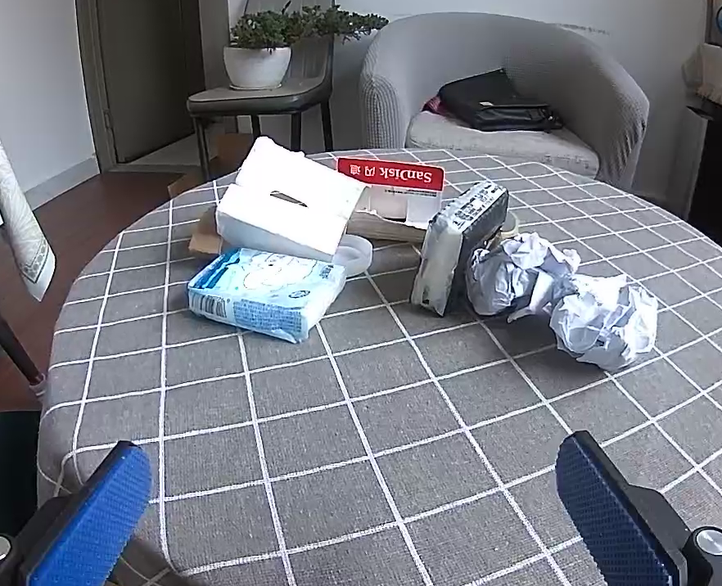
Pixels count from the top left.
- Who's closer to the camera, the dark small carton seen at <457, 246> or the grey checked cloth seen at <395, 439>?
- The grey checked cloth.
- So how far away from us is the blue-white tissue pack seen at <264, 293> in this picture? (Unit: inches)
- 10.0 inches.
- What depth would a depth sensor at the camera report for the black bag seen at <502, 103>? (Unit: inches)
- 50.8 inches.
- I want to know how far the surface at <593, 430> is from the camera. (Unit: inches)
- 7.5 inches.
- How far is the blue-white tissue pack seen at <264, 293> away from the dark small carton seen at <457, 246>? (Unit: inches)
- 3.9 inches.
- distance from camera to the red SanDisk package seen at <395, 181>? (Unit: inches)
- 13.7 inches.
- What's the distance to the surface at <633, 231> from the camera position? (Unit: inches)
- 14.3 inches.
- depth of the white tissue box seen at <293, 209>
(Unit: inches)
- 11.6 inches.
